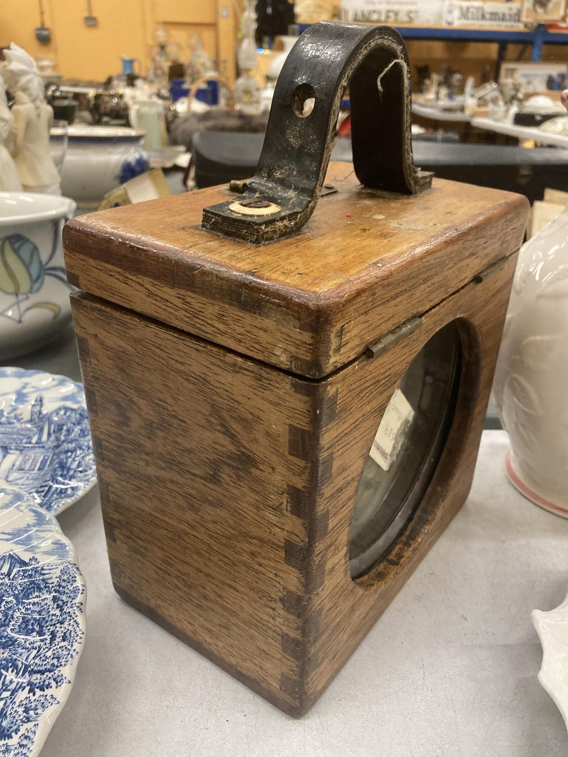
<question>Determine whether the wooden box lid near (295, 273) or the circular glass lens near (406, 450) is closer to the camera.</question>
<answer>The wooden box lid</answer>
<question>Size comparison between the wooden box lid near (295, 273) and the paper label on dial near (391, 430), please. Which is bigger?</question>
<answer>The wooden box lid</answer>
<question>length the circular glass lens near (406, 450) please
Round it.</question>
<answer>Approx. 15 cm</answer>
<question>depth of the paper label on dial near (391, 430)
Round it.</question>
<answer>Approx. 46 cm</answer>
